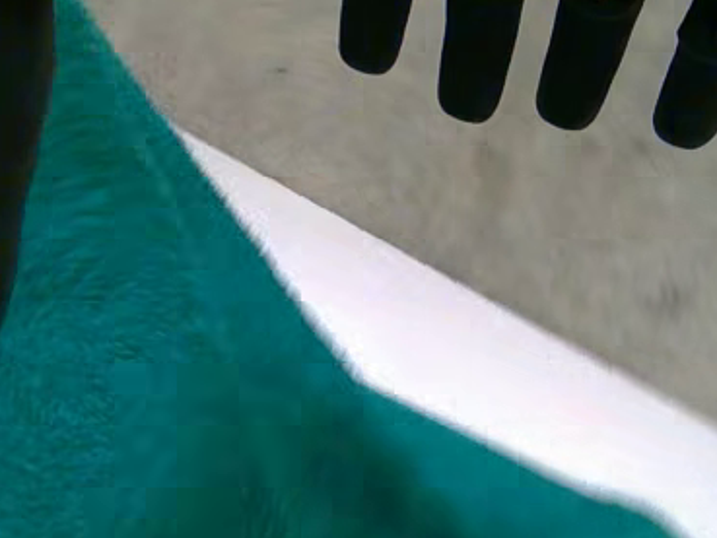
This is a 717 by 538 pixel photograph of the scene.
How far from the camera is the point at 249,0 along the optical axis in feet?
2.512

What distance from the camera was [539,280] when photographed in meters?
0.655

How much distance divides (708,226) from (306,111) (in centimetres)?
37.6

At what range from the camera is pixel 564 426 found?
0.487 meters

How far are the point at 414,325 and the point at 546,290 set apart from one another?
0.517ft

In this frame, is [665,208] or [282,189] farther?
[282,189]

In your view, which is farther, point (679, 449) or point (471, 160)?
point (471, 160)

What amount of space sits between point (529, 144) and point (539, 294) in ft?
0.412

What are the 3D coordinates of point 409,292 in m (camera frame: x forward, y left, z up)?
(0.614, -0.040, -0.019)

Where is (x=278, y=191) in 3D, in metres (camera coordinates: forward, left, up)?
(0.748, 0.077, 0.074)

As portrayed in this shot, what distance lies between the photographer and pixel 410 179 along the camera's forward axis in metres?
0.704

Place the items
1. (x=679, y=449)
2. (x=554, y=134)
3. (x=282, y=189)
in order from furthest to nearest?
(x=282, y=189) → (x=554, y=134) → (x=679, y=449)

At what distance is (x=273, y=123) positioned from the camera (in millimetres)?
770

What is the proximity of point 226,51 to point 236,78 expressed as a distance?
29 mm

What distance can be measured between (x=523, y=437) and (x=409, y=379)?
76 millimetres

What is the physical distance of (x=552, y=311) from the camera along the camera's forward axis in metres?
0.652

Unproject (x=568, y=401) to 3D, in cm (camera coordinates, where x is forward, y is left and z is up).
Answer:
(53.0, -14.6, -9.2)

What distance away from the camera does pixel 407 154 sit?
70.2 cm

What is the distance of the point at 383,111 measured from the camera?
27.91 inches

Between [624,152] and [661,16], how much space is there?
0.101 m

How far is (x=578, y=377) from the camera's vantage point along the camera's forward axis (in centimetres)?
58.3

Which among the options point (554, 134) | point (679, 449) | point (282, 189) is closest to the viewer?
point (679, 449)
